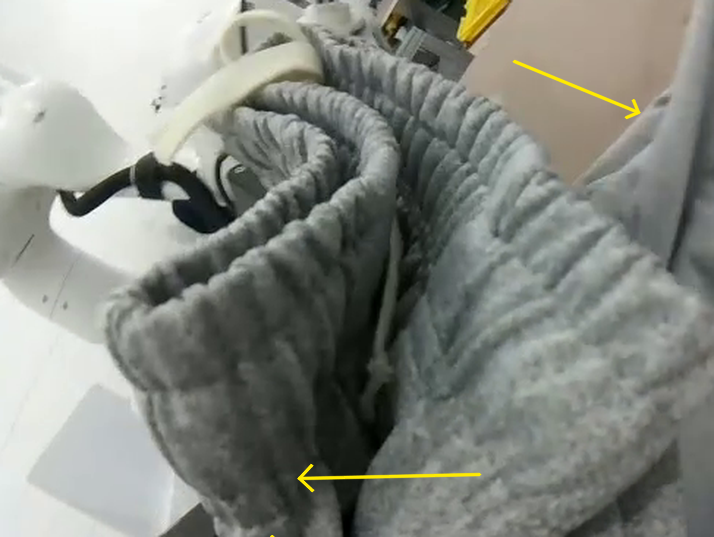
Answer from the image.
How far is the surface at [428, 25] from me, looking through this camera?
Roughly 2.29 meters
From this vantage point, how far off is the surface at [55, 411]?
Roughly 2.61 meters
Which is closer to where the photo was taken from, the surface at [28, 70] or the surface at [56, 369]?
The surface at [56, 369]
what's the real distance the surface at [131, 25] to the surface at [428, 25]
Roughly 2.60 meters
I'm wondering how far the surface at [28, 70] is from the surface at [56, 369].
Roughly 2.75 meters
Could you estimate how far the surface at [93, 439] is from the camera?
Roughly 0.93 meters
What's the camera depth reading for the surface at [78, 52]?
Roughly 3.71 meters
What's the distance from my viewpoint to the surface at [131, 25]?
Roughly 3.60 meters
